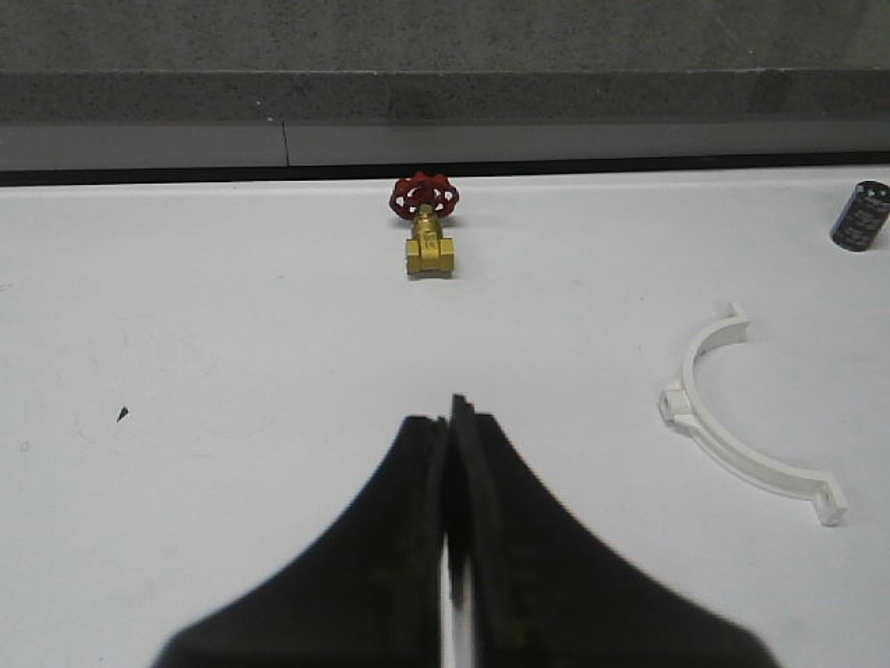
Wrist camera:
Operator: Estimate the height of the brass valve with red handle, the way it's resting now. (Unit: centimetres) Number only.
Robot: 4.0
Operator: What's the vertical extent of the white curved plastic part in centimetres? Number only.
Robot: 1.9
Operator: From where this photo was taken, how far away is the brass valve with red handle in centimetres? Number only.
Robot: 51.1
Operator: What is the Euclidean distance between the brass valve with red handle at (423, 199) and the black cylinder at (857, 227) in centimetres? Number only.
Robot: 31.9
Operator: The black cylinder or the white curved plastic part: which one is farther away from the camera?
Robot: black cylinder
